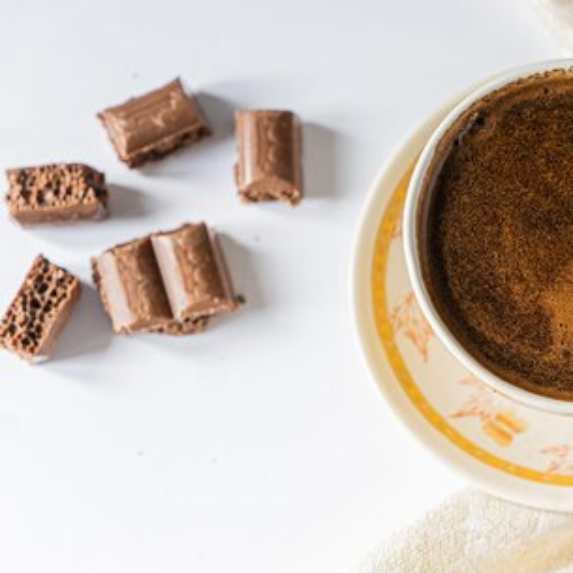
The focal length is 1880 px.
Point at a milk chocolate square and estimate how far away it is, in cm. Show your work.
Position in the image: (166, 282)
Opposite edges: (98, 290), (228, 275)
Span in pixels = √((228 − 98)² + (290 − 275)²) = 131 px
Real span ≈ 3.9 cm
Distance from the camera = focal length × real span / span in pixels = 1880 × 3.9 / 131 = 56.0 cm
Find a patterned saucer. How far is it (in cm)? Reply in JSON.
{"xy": [560, 440], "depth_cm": 55.4}
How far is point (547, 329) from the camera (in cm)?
52.0
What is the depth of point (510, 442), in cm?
55.3
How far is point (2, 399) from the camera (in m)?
0.583
